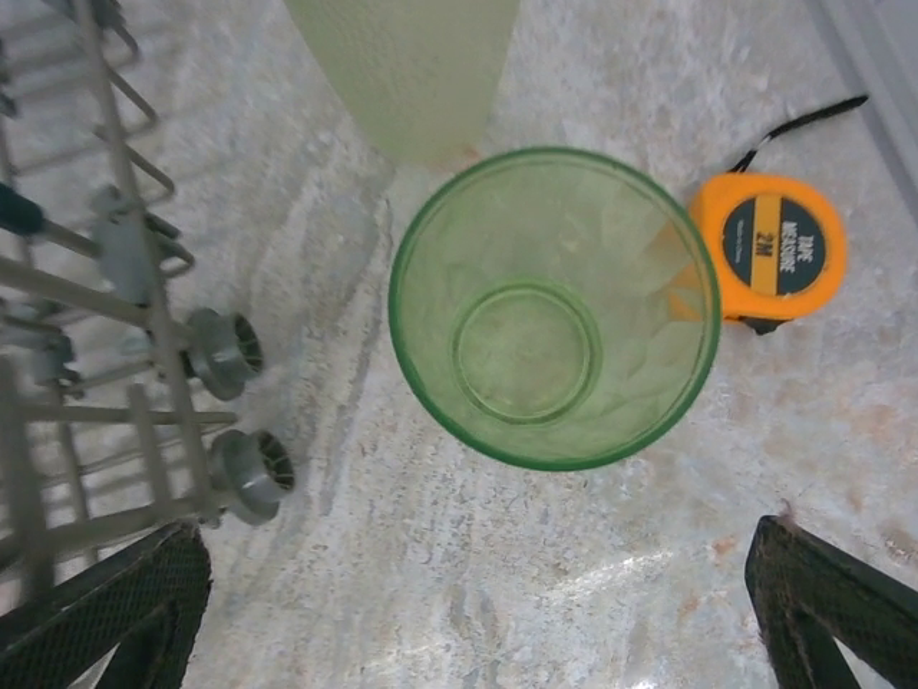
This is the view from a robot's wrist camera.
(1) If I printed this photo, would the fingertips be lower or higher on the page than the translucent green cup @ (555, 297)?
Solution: lower
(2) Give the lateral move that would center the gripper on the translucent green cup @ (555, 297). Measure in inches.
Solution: 1.3 in right
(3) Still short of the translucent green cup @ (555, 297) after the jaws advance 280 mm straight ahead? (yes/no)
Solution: no
